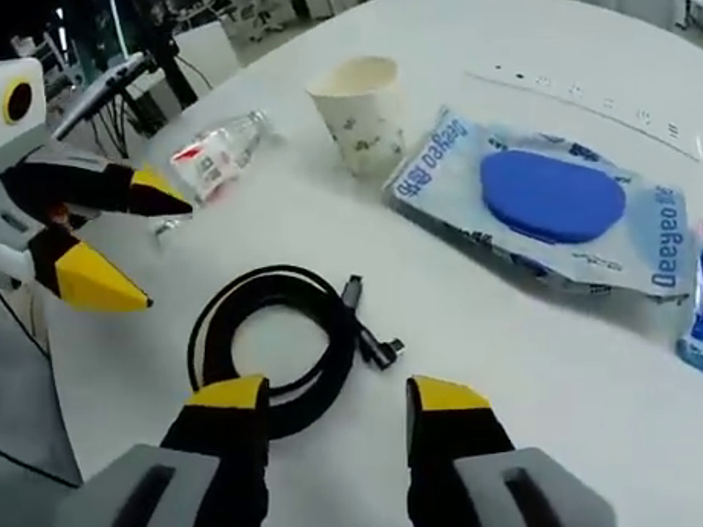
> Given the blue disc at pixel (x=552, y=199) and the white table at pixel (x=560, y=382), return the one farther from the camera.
I'd go with the blue disc.
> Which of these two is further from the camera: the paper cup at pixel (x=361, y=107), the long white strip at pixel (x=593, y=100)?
The long white strip is the more distant one.
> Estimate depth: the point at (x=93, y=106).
Roughly 0.343 m.
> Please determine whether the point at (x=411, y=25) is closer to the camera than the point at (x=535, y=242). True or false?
false
